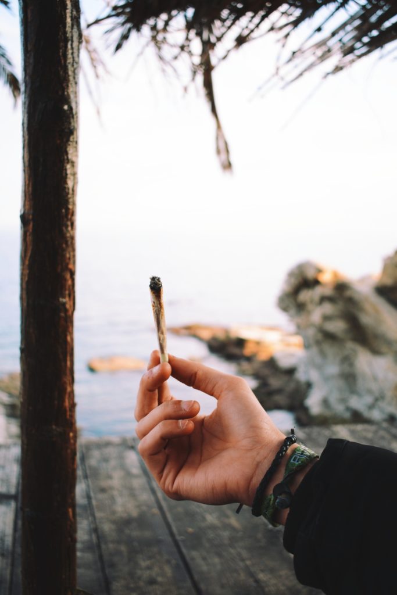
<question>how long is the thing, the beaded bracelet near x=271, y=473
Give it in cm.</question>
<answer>6</answer>
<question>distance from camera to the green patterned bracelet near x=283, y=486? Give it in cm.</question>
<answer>50</answer>
